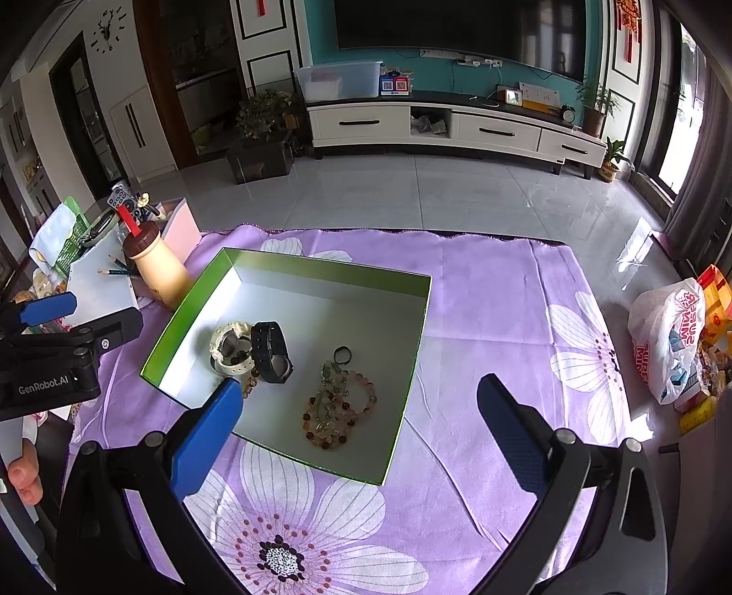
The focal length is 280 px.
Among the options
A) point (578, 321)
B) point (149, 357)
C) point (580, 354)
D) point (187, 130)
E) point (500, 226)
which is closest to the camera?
point (149, 357)

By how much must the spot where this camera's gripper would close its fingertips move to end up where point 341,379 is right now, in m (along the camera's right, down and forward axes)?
(-0.023, 0.051, 0.164)

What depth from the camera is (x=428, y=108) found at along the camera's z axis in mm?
1417

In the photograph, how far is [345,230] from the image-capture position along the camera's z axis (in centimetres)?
47.1

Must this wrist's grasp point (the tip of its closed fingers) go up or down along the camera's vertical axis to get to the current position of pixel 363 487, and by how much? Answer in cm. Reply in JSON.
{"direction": "down", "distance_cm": 14.5}

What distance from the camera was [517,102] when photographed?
4.321 ft

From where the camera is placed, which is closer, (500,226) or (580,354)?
(580,354)

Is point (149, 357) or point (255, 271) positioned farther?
point (255, 271)

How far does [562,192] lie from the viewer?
1354mm

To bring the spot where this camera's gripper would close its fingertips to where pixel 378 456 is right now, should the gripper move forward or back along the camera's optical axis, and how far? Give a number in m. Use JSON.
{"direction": "forward", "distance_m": 0.113}

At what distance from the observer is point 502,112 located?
1240mm

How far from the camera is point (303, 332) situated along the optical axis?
0.341 metres

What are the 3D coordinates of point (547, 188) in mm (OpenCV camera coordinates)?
(1155, -679, 1375)

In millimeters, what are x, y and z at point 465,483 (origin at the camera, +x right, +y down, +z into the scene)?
(100, 180, 217)

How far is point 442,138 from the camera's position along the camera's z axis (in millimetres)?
1462

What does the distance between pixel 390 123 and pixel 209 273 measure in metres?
1.526

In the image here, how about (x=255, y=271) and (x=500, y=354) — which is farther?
(x=255, y=271)

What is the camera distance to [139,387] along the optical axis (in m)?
0.296

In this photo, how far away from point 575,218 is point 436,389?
5.051ft

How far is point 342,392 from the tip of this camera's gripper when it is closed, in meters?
0.172

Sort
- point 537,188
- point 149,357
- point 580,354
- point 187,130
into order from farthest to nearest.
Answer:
point 187,130 > point 537,188 > point 580,354 > point 149,357

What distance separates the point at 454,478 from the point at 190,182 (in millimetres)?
2408

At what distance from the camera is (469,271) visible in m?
0.387

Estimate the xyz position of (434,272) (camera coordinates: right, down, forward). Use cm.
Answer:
(10.3, -3.6, 39.0)

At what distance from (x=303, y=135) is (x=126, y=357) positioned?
1.750 meters

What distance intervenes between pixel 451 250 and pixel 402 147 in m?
1.462

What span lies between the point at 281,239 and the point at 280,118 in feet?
5.149
